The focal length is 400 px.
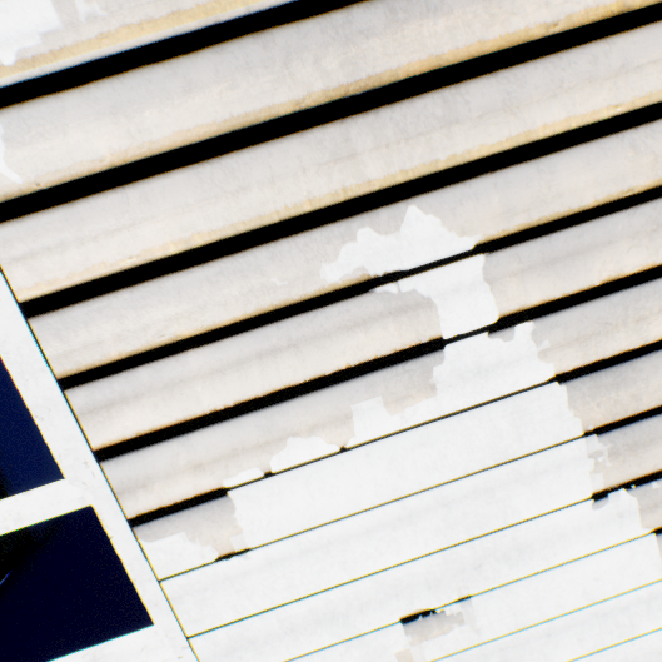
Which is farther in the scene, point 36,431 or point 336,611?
point 36,431

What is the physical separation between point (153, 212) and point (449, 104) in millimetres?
821

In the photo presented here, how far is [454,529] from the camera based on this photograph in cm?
134

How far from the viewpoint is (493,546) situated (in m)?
1.38

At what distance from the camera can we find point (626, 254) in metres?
1.23

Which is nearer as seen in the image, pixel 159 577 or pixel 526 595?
pixel 159 577

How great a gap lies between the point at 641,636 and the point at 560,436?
987 millimetres

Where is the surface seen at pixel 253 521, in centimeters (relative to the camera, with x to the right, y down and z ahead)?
(-25, 60, 124)

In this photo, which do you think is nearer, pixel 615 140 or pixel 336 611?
pixel 615 140

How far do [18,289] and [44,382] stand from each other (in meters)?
0.25

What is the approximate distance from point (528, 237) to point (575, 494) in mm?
897

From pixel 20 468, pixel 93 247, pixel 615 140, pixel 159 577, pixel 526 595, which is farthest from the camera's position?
pixel 20 468

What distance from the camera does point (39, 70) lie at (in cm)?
94

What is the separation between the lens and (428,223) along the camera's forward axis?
113cm

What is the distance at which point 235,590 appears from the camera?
4.20 feet

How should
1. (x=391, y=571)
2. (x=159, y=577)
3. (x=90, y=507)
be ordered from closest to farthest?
(x=159, y=577)
(x=391, y=571)
(x=90, y=507)

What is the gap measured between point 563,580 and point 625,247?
118 cm

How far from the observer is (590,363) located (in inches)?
50.5

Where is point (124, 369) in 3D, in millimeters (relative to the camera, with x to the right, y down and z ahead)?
(-574, 109, 1097)

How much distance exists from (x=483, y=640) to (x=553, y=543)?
452 millimetres

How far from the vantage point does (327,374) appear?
3.86 feet

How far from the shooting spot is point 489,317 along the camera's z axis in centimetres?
121

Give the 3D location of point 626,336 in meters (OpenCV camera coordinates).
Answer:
(0.93, 0.02, 1.28)
